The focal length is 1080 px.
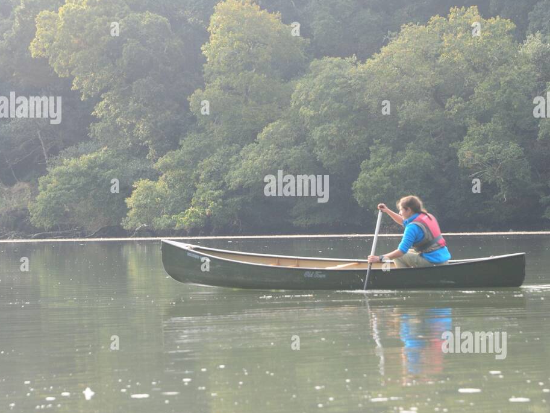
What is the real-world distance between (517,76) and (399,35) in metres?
9.42

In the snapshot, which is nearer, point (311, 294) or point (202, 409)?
point (202, 409)

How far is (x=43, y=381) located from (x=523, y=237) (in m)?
29.2

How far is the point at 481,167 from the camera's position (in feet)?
132

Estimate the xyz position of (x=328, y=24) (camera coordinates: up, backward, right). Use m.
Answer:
(8.38, -49.90, 2.44)

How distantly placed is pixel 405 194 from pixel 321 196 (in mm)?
4342

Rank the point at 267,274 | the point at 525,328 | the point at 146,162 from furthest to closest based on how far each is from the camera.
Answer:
the point at 146,162 > the point at 267,274 > the point at 525,328

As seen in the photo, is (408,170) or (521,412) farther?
(408,170)

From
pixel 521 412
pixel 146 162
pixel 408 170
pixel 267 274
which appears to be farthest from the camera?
pixel 146 162

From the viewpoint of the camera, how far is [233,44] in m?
46.0

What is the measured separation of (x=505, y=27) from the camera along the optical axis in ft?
138

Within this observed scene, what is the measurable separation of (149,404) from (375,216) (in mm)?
35789

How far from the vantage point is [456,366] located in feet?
31.7

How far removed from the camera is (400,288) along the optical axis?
16503 millimetres

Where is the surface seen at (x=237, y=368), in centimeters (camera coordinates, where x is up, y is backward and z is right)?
(-148, -990, -35)

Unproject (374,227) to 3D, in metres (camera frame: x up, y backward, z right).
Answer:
(-0.84, -43.21, 3.98)

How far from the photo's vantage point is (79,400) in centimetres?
864

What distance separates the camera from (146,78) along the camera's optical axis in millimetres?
48795

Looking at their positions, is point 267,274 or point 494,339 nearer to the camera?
point 494,339

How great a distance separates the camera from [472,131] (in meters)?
40.3

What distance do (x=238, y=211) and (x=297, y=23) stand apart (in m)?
10.2

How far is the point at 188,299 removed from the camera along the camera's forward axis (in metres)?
16.9

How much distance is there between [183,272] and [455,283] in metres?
4.67
